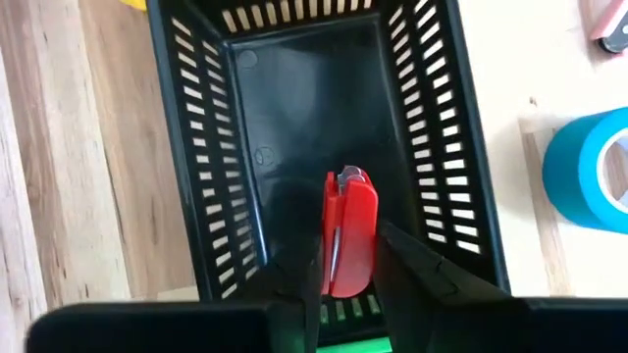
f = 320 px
[request] what depth is the red stapler located at x=349, y=235 at
I need it in centimetres.
[reply] 9.0
[request] Guess how far the spot at pixel x=8, y=190 is from the lens. I need it in centimetres.
[reply] 16.8
[request] In this picture, how far from the camera is the black bin located at x=324, y=147? I need it in centimetres.
[reply] 16.8
[request] Tell me the distance between the black bin located at x=324, y=147 and the red stapler located at x=349, y=235. I need it in centimetres.
[reply] 8.4
[request] Find which of the spot at pixel x=460, y=87 and the spot at pixel x=387, y=74 lies farther from the camera.
[reply] spot at pixel x=387, y=74
[request] Please determine how far apart the spot at pixel x=567, y=239 and the spot at pixel x=549, y=94 are. I need it in centimetres.
[reply] 8.0
[request] Compute the norm of the vector from the spot at pixel x=291, y=137 to the spot at pixel x=8, y=190. I need it in centimetres.
[reply] 15.4
[request] What's the depth of the spot at pixel x=549, y=94 in this frame? I need it in centimetres.
[reply] 17.1
